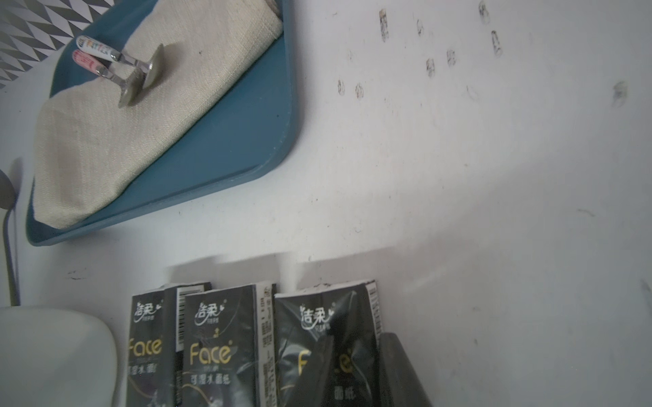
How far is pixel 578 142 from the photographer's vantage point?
0.292 feet

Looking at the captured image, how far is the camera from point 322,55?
14.1 centimetres

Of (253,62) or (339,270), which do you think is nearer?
(339,270)

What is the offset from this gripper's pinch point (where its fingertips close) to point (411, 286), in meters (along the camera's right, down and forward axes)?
(0.031, -0.019, 0.007)

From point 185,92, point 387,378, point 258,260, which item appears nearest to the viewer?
point 387,378

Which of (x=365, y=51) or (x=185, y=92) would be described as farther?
(x=185, y=92)

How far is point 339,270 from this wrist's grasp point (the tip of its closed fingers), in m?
0.03

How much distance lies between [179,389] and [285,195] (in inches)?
4.21

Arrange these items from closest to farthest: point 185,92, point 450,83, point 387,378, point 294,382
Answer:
point 387,378, point 294,382, point 450,83, point 185,92

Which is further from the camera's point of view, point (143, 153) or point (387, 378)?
point (143, 153)

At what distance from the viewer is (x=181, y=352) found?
0.389 ft

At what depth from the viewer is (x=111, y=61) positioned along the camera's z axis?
197mm

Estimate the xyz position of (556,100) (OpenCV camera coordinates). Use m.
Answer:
(0.090, -0.043, 0.094)

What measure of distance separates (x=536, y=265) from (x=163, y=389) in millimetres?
181

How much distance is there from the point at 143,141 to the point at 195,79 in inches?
2.31

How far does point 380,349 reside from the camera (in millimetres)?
75

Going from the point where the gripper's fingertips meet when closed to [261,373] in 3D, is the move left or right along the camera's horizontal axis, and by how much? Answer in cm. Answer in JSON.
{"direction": "left", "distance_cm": 3.5}

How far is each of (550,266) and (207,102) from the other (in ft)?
0.67

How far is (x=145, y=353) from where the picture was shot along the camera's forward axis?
0.12 m

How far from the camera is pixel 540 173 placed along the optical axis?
92 mm

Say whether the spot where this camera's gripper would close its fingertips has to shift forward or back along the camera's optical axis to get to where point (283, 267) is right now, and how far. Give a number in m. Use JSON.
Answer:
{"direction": "forward", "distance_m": 0.032}

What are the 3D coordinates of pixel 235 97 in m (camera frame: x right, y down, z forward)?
(-0.071, -0.073, 0.155)

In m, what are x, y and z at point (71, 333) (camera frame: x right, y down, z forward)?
(-0.170, 0.072, 0.144)

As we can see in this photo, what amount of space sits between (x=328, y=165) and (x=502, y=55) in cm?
9.3

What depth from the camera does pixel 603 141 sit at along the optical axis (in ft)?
0.28

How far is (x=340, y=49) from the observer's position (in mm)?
137

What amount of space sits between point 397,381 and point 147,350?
0.14 m
